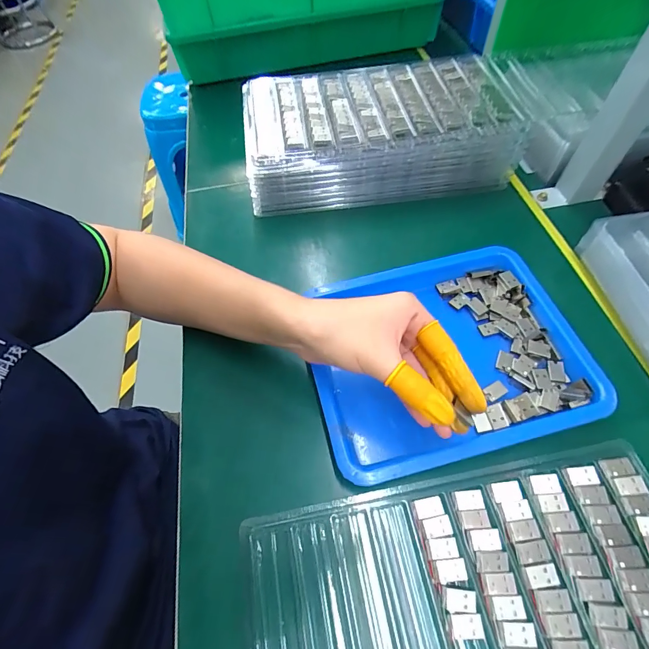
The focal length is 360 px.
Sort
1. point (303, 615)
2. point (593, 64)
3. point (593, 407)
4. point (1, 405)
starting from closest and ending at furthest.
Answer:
point (1, 405), point (303, 615), point (593, 407), point (593, 64)

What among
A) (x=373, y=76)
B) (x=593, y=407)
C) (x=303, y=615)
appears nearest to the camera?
(x=303, y=615)

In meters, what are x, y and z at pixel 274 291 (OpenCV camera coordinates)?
(-0.036, -0.024, 0.264)

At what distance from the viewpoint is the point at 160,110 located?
128.8cm

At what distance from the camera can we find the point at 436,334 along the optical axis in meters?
0.241

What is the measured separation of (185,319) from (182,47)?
0.479m

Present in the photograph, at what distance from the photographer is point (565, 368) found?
29.9 centimetres

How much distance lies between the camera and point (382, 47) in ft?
2.166

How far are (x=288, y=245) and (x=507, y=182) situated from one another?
10.41 inches

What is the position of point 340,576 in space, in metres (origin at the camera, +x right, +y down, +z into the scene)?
(0.011, 0.170, 0.245)

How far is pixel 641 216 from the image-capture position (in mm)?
335

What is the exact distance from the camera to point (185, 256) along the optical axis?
0.310 m

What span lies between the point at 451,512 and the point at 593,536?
91mm

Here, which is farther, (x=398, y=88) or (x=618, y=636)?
(x=398, y=88)

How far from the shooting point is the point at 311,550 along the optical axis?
25.1 cm

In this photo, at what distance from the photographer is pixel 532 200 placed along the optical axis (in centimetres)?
41.3

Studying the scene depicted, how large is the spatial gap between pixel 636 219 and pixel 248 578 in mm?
443

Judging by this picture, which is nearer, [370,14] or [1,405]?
[1,405]

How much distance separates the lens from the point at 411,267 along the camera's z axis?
0.343 metres

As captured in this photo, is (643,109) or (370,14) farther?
(370,14)

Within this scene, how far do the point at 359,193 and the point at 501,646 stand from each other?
15.72 inches

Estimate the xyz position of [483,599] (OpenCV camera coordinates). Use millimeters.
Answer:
(100, 172, 229)

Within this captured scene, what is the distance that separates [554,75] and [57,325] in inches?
25.17
